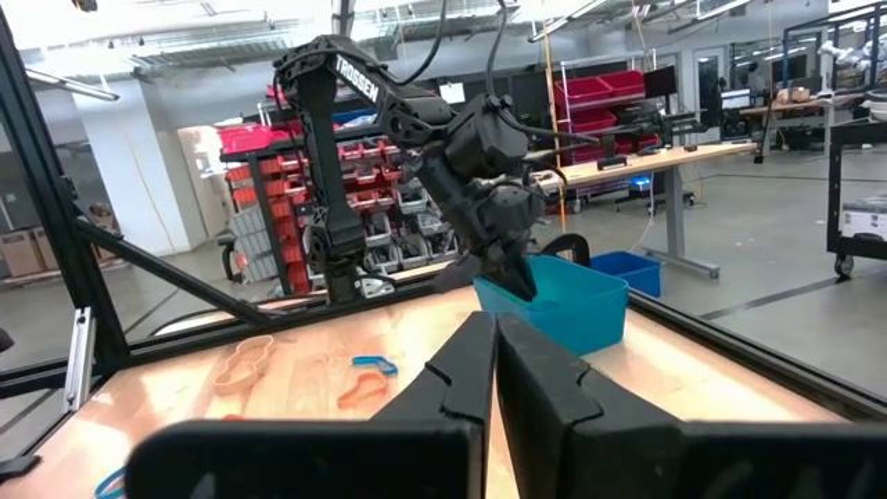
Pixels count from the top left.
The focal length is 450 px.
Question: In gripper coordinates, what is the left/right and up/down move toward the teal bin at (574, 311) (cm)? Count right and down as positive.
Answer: [12.5, 17.0]

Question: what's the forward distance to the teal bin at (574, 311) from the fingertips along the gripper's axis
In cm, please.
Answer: 32.8

